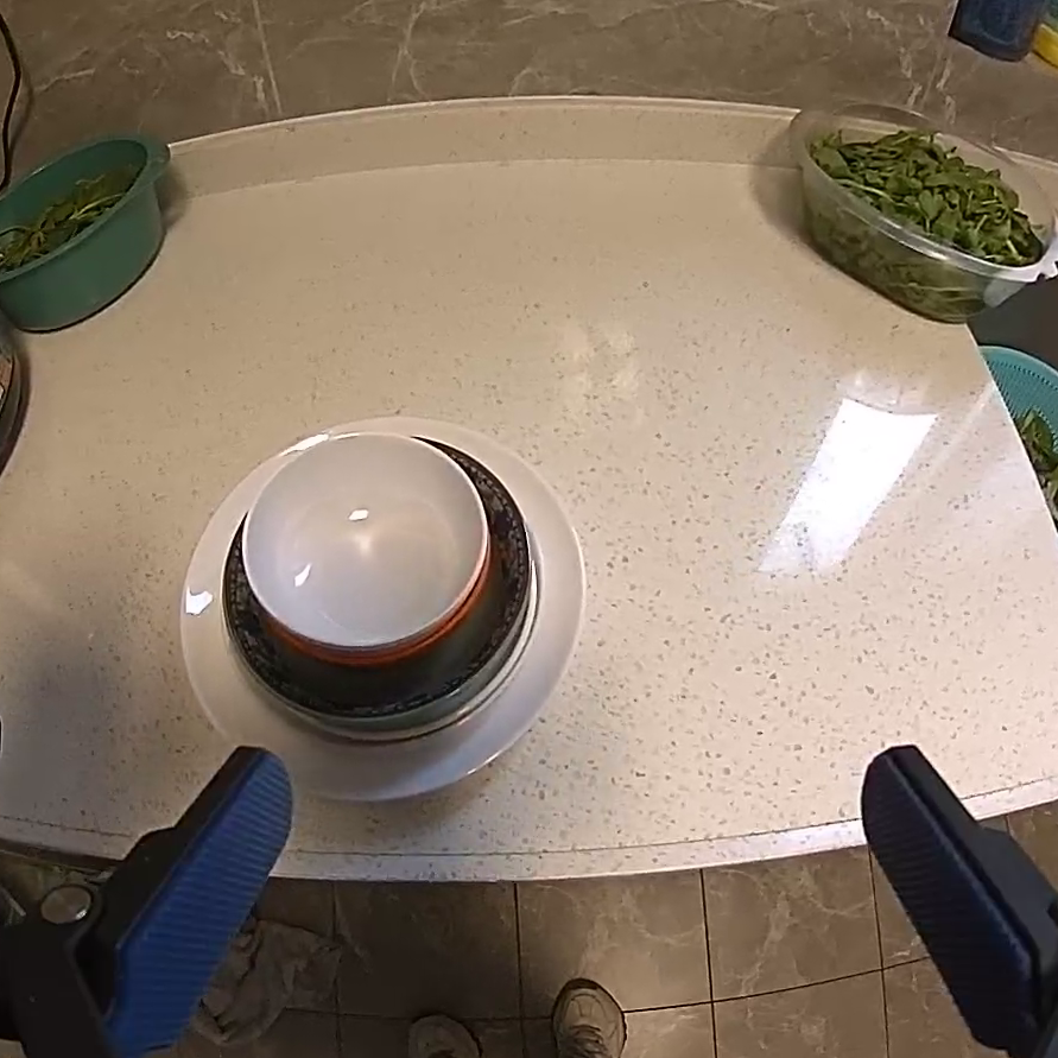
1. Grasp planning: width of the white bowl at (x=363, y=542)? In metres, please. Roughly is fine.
A gripper closing on the white bowl at (x=363, y=542) needs an opening of about 0.11 metres.
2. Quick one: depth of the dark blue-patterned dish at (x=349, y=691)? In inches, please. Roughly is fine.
In this image, the depth of the dark blue-patterned dish at (x=349, y=691) is roughly 12 inches.
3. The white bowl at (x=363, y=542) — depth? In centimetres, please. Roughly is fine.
The camera sees the white bowl at (x=363, y=542) at a depth of 36 centimetres.
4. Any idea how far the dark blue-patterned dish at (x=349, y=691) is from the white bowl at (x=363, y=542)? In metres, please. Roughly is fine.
As the crow flies, the dark blue-patterned dish at (x=349, y=691) to the white bowl at (x=363, y=542) is 0.08 metres.
